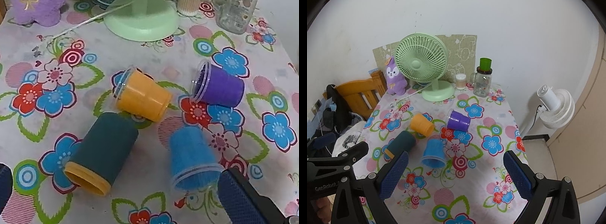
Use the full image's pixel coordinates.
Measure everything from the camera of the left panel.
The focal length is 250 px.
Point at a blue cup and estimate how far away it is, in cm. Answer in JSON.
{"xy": [192, 158], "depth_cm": 29.3}
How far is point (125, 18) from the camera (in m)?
0.53
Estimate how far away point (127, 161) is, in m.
0.36
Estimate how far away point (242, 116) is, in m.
0.40
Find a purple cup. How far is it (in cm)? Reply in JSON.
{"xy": [219, 84], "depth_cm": 36.7}
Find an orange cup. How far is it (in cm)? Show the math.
Location: (142, 95)
Endpoints: (120, 85), (166, 111)
Size in pixels = √((166 - 120)² + (111 - 85)²) = 53 px
True size ≈ 7.8 cm
Depth = focal length · true size / size in pixels = 250 · 7.8 / 53 = 36.8 cm
